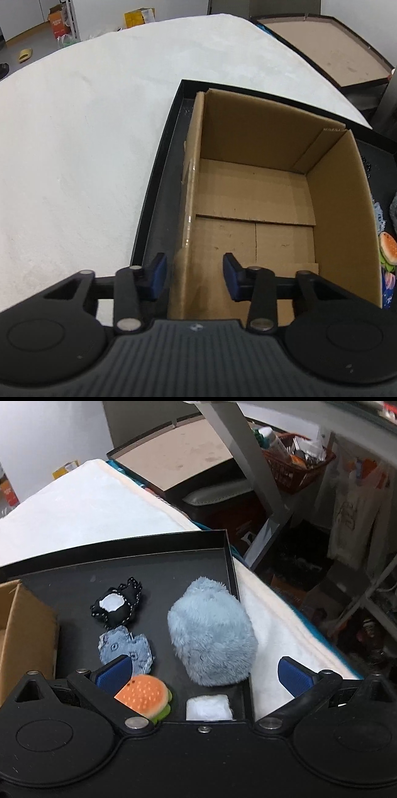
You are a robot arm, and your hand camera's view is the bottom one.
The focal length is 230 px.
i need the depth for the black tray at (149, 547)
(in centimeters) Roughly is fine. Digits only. 30
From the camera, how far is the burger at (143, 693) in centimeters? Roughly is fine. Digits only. 19
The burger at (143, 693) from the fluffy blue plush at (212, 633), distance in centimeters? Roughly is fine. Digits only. 8
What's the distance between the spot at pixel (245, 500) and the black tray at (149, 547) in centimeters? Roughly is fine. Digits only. 29
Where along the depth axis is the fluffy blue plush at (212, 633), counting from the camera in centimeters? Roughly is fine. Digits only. 17
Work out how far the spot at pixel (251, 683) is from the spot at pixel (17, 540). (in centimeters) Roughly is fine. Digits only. 55
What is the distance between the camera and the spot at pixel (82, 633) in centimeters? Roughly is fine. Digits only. 25
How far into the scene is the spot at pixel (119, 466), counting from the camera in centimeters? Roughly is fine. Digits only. 48
